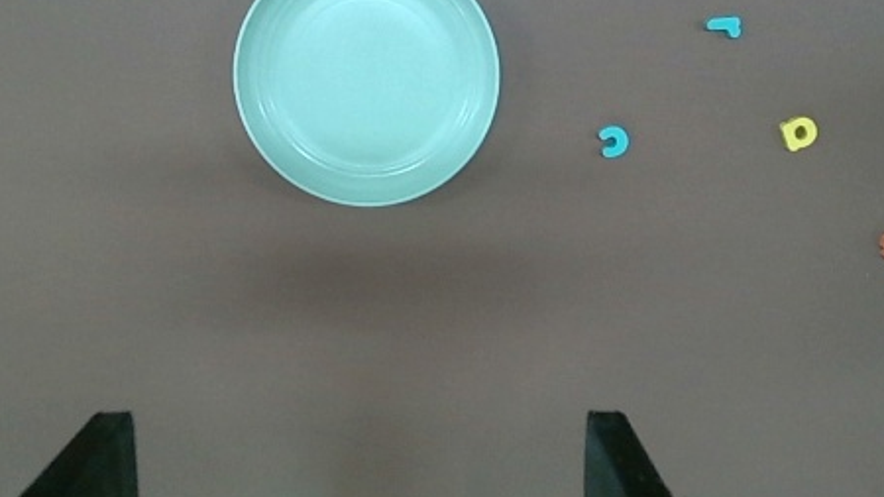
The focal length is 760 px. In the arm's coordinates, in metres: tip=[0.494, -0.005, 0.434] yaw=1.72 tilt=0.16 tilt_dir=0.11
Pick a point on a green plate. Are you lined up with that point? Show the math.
Green plate: at (364, 75)
Spot straight below the gripper: (400, 82)
Error right in the image ≈ -0.027 m
Error up in the image ≈ 0.006 m
Image right, in the arm's axes = (cos(yaw), sin(yaw)) = (cos(1.72), sin(1.72)) = (-0.149, 0.989)
Image up, in the arm's axes = (-sin(yaw), cos(yaw)) = (-0.989, -0.149)
Move = error right × image right + error up × image up = -0.027 × (-0.149, 0.989) + 0.006 × (-0.989, -0.149) = (-0.002, -0.028) m
New position = tip + move = (0.494, -0.005) + (-0.002, -0.028) = (0.492, -0.033) m
Distance to move = √((-0.002)² + (-0.028)²) = 0.028 m
Lined up (within 0.02 m)? 0.028 ≥ 0.02, so no
